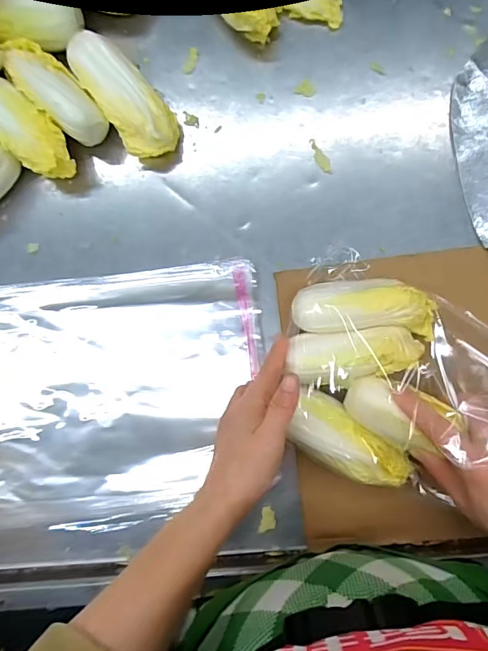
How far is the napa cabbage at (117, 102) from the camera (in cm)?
42.2
